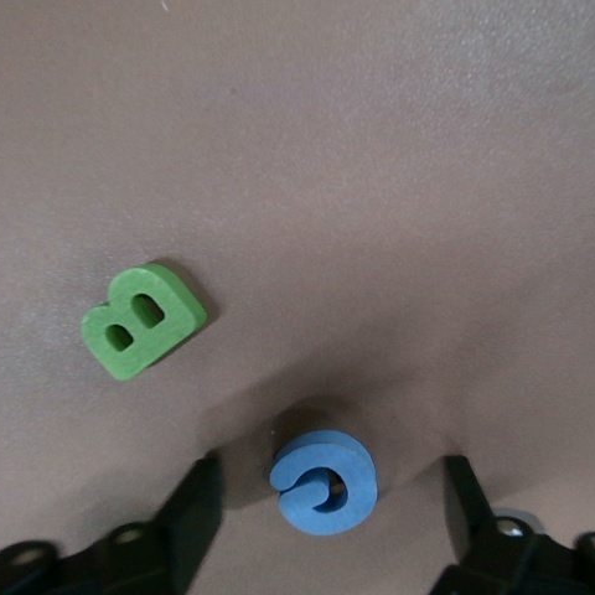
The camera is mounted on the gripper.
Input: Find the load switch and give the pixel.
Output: I can't find the load switch in this picture.
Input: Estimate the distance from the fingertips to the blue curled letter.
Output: Distance from the fingertips to the blue curled letter: 1.6 cm.
